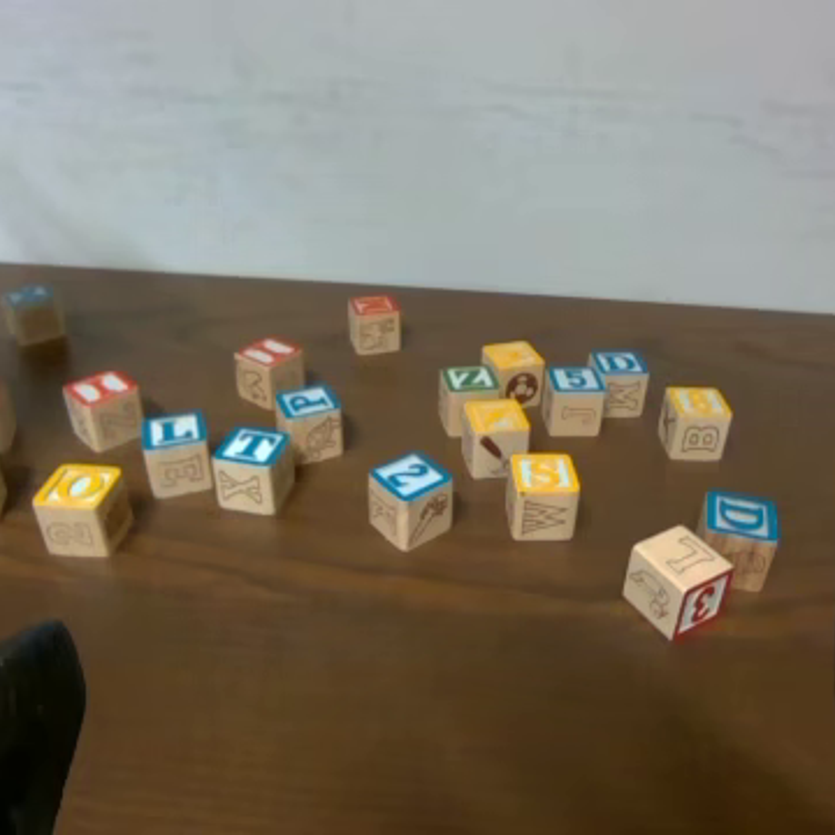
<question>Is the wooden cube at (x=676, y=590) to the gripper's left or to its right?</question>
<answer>The wooden cube at (x=676, y=590)? right.</answer>
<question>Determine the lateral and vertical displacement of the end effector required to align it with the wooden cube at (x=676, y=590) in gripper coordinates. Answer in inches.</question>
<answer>The sideways and vertical offset from the gripper's axis to the wooden cube at (x=676, y=590) is 3.4 in right and 4.6 in down.</answer>
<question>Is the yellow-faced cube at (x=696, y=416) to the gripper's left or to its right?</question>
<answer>The yellow-faced cube at (x=696, y=416)? right.</answer>
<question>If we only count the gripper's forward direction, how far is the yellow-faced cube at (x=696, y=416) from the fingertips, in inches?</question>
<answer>That'd be 11.7 in.</answer>
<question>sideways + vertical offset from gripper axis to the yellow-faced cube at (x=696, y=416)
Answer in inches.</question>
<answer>The gripper should go 5.1 in right and 3.9 in down.</answer>
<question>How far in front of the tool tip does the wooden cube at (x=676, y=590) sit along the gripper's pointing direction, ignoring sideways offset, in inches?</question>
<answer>6.8 in or so.</answer>
